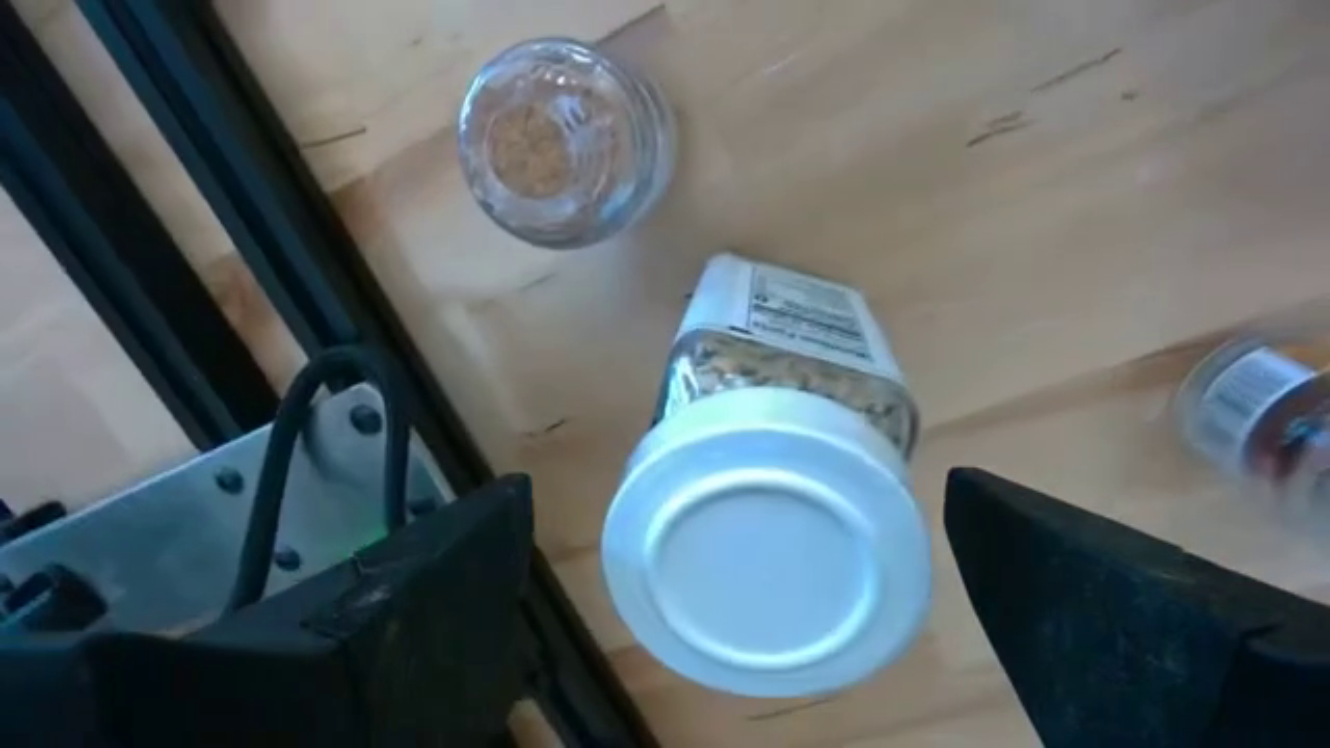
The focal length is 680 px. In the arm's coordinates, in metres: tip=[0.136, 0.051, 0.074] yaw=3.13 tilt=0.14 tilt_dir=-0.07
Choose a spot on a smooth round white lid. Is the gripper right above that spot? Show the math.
Smooth round white lid: pixel (767, 545)
Going straight down, the gripper lands at: (732, 496)
Error right in the image ≈ 0.005 m
Error up in the image ≈ 0.007 m (measured in the arm's xy plane; from this camera angle, the point appears below the landing spot)
Image right, in the arm's axes = (cos(yaw), sin(yaw)) = (cos(3.13), sin(3.13)) = (-1.000, 0.012)
Image up, in the arm's axes = (-sin(yaw), cos(yaw)) = (-0.012, -1.000)
Move = error right * image right + error up * image up = 0.005 * (-1.000, 0.012) + 0.007 * (-0.012, -1.000) = (-0.005, -0.007) m
New position = tip + move = (0.136, 0.051) + (-0.005, -0.007) = (0.131, 0.044) m
Length of the move = sqrt((-0.005)^2 + (-0.007)^2) = 0.009 m
Lined up (within 0.02 m)? 0.009 < 0.02, so yes
